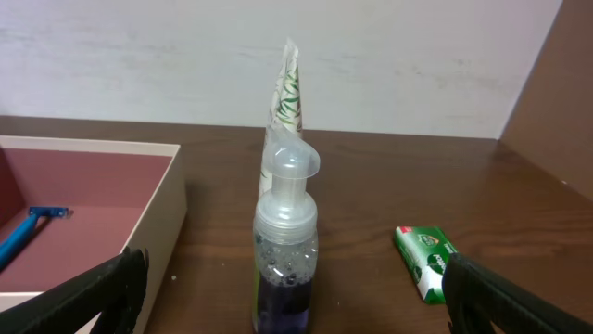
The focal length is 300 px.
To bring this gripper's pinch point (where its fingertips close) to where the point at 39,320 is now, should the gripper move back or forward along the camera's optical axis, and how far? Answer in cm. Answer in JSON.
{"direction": "back", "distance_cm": 3.7}

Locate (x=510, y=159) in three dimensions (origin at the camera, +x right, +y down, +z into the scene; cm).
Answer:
(42.8, -1.3, 59.0)

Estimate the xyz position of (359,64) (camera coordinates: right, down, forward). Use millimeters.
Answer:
(123, -189, 560)

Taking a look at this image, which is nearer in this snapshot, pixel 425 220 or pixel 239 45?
pixel 425 220

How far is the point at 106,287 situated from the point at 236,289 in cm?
22.8

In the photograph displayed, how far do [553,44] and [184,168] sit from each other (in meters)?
0.685

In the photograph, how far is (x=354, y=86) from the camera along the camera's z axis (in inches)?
22.90

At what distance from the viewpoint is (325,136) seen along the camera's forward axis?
1.974 ft

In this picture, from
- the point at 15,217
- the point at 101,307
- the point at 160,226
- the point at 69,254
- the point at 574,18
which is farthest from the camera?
the point at 574,18

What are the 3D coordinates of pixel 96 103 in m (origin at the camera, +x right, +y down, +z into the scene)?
(-0.372, -0.117, 0.562)

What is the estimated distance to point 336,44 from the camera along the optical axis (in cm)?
53.9

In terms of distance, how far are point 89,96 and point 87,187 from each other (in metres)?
0.296

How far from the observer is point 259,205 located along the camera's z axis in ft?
0.645

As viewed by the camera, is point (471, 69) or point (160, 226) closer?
point (160, 226)

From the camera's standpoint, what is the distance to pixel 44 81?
53.4 cm

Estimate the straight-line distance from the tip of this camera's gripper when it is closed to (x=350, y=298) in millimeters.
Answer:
222

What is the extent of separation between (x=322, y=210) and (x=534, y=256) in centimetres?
26.0

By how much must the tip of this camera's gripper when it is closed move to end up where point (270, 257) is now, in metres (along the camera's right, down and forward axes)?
(-0.015, 0.023, 0.096)

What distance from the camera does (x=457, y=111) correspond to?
624 millimetres

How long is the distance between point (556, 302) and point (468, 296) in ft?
1.081

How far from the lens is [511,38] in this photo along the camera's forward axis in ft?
1.817

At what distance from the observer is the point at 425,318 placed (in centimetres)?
27.6

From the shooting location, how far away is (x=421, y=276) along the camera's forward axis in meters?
0.295

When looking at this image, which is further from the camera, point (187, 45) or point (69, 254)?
point (187, 45)

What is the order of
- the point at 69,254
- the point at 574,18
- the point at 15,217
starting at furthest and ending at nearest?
1. the point at 574,18
2. the point at 15,217
3. the point at 69,254

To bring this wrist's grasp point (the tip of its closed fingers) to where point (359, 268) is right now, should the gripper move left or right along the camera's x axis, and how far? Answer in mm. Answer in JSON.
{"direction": "right", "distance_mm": 70}

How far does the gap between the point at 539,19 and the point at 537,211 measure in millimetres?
358
